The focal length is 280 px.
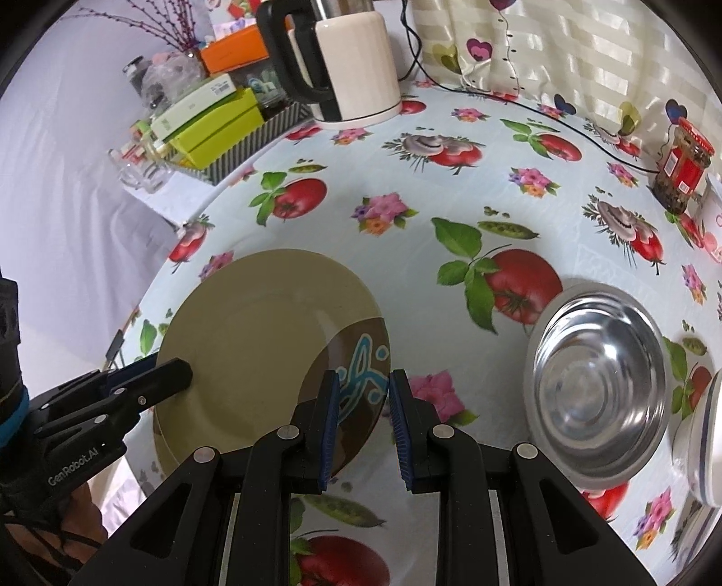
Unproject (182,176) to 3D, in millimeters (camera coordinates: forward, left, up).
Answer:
(441, 365, 269)

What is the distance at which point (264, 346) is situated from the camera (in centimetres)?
15.1

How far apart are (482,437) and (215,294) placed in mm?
193

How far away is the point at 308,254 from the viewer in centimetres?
15.7

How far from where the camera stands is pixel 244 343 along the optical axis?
0.153 meters

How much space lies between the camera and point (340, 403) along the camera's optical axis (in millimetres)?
124

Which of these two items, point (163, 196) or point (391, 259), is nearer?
point (391, 259)

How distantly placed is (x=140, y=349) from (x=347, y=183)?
0.311 m

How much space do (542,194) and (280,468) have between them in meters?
0.304

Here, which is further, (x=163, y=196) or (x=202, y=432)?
(x=163, y=196)

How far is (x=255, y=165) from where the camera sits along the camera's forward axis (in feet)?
1.150

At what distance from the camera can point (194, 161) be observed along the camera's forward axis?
1.145ft

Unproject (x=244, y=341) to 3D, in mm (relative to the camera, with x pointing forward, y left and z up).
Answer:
(154, 68, -20)

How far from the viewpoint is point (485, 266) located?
0.660 ft

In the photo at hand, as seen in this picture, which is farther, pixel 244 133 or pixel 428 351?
pixel 244 133

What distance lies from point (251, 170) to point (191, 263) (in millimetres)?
163

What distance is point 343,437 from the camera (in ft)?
0.376

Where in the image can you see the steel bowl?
(600,388)
